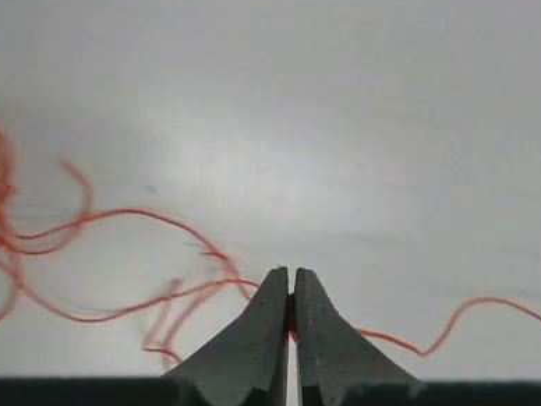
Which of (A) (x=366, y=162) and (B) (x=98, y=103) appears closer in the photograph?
(B) (x=98, y=103)

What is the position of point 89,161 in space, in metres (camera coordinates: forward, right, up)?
(0.305, -0.099, 0.023)

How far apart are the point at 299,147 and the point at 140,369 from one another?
16.7 centimetres

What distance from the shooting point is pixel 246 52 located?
319mm

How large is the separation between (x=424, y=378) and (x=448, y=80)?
0.709 ft

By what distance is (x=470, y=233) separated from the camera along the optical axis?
38.8cm

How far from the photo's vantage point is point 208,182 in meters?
0.326

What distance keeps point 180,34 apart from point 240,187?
0.093 metres

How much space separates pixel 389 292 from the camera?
377 mm

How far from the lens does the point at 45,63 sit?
0.291 meters

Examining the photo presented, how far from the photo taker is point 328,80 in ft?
1.103

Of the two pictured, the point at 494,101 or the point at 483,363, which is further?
the point at 483,363

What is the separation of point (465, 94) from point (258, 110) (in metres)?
0.146

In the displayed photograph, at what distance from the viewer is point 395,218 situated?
0.368m

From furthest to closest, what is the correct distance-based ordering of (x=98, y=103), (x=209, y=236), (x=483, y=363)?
(x=483, y=363), (x=209, y=236), (x=98, y=103)

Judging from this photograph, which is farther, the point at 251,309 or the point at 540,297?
the point at 540,297

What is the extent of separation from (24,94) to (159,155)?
0.075 meters

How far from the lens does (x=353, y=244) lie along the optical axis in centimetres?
36.2

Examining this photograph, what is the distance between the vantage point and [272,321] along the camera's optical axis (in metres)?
0.102

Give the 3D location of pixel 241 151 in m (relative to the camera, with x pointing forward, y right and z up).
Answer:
(0.329, -0.017, 0.031)

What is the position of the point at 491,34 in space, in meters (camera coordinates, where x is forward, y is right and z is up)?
(0.364, 0.150, 0.114)

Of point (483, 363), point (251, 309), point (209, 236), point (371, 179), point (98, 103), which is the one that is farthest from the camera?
point (483, 363)

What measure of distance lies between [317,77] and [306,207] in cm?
8.0
